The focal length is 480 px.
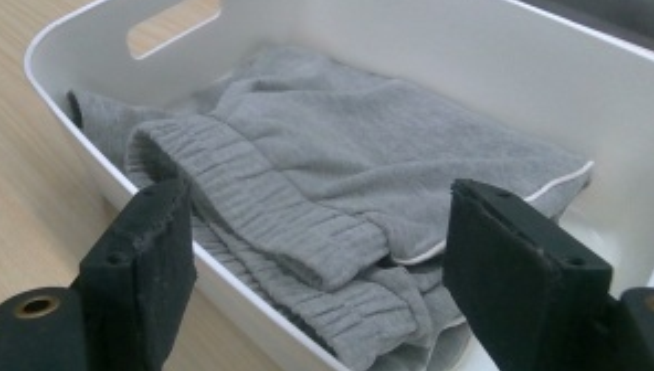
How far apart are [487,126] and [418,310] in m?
0.13

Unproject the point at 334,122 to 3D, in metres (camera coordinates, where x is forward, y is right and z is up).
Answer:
(0.284, 0.004, 0.037)

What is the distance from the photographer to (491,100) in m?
0.29

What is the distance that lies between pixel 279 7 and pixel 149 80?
0.11m

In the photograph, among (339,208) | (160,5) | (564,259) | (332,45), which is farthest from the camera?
(332,45)

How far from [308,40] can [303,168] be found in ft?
0.46

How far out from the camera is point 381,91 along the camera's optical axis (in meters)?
0.30

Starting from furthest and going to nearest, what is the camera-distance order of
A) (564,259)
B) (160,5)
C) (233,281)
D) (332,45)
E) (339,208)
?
(332,45) → (160,5) → (339,208) → (233,281) → (564,259)

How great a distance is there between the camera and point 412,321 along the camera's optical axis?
0.19 m

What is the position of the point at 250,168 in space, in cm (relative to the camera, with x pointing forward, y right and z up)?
(23.5, -3.8, 0.8)

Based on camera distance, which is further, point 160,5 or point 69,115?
point 160,5

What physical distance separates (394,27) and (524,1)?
5.724 feet

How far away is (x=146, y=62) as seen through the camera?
0.910 feet

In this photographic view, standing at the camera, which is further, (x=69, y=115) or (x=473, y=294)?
(x=69, y=115)

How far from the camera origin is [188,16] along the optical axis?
0.40 m

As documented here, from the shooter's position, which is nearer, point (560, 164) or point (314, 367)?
point (314, 367)

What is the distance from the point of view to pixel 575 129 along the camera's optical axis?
0.880 feet

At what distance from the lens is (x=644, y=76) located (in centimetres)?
23.5

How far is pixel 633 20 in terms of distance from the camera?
5.796ft

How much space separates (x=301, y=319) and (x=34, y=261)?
6.34 inches

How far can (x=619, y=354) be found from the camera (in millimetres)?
68

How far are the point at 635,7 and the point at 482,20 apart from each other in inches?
75.83

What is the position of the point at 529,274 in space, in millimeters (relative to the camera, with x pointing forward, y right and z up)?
(77, 31, -14)
